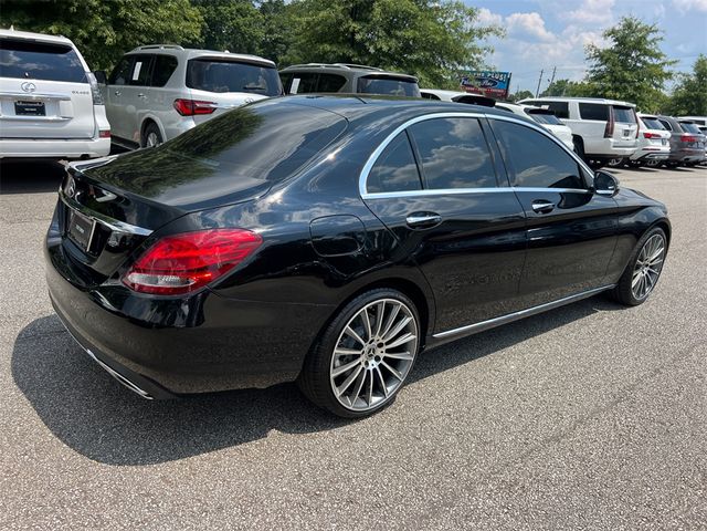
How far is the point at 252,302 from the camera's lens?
2461 millimetres

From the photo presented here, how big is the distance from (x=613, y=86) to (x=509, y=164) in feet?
92.5

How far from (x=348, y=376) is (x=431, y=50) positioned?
16761 mm

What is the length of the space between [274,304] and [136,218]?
70cm

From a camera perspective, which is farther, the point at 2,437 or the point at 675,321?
the point at 675,321

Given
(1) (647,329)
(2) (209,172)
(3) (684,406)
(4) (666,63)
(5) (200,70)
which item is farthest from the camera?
(4) (666,63)

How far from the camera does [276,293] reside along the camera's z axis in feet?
8.25

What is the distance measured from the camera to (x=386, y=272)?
9.43 ft

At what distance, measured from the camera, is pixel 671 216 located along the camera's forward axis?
10.6 meters

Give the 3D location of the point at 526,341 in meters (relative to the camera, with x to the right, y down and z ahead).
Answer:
(1.27, 0.56, 4.21)

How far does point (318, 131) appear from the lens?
3.08 m

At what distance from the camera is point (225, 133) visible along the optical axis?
3.43 m

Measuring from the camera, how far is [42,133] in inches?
266

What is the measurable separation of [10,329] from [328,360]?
2.21 meters

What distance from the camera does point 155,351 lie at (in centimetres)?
238

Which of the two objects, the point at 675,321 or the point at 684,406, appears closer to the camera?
the point at 684,406

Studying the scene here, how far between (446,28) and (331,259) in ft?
58.8

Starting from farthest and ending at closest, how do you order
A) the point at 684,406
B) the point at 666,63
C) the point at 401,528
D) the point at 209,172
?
the point at 666,63, the point at 684,406, the point at 209,172, the point at 401,528

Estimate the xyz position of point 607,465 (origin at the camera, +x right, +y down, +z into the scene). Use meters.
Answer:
(1.25, 0.99, 2.83)

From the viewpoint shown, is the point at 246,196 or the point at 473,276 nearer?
the point at 246,196

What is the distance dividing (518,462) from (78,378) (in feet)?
7.68

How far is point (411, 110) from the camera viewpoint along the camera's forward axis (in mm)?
3334

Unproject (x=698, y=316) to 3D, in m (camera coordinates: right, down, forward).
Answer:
(3.04, 0.45, 5.05)
